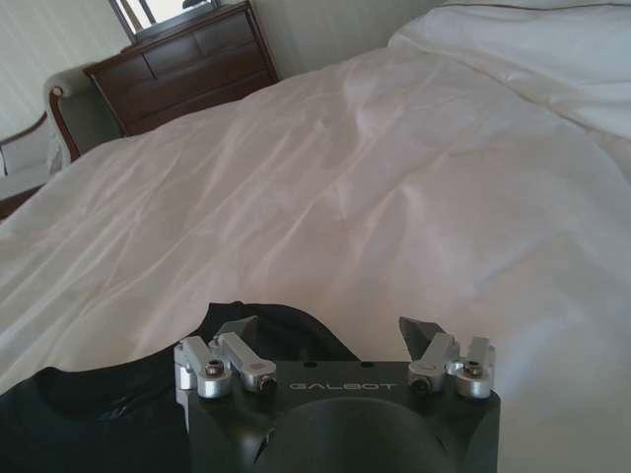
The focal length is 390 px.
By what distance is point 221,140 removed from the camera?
0.837 metres

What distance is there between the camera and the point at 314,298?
335 mm

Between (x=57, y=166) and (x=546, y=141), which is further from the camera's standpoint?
(x=57, y=166)

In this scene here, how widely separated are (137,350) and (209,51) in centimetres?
247.7

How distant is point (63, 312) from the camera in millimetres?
448

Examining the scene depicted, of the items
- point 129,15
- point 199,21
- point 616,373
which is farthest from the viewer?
point 129,15

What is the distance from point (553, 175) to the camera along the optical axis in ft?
1.171

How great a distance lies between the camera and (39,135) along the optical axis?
2.925 m

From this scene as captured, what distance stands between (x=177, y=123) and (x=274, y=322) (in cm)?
97.1

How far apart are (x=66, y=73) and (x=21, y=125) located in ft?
3.415

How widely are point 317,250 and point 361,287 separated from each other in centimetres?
7.3

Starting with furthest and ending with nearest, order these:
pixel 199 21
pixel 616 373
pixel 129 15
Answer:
pixel 129 15 → pixel 199 21 → pixel 616 373

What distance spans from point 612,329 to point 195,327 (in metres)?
0.310

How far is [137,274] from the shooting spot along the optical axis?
46.9cm

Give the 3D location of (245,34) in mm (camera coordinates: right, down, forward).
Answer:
(-404, -1270, 2380)

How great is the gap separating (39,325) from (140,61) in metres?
2.453

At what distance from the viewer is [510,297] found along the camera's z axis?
0.270 meters

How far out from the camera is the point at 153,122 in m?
2.617

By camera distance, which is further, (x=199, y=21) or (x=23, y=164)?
(x=23, y=164)

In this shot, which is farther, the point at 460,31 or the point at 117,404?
the point at 460,31

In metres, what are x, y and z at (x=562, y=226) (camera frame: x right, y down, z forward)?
(0.199, -0.011, 0.304)

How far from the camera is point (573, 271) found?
26.8cm

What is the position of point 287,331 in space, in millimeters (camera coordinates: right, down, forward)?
(-17, 67, 283)
